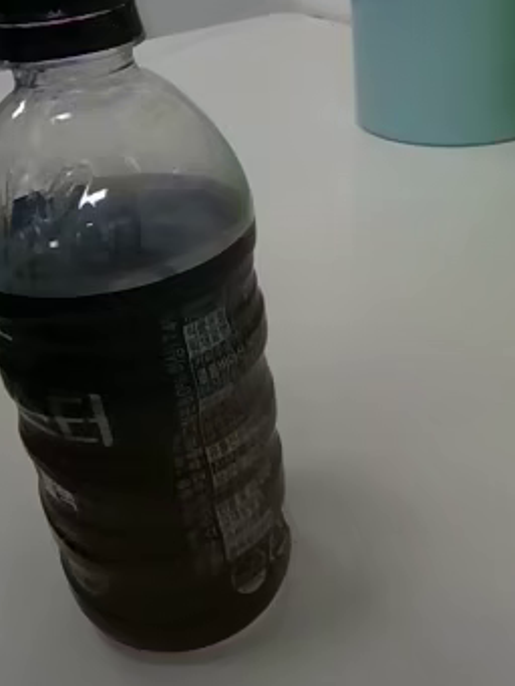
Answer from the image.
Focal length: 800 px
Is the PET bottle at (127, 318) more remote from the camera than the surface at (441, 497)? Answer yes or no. No.
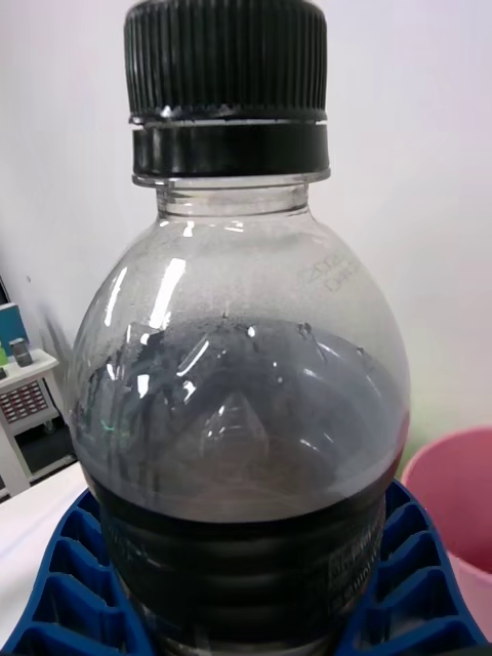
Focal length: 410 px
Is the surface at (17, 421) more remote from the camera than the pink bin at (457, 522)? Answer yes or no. Yes.
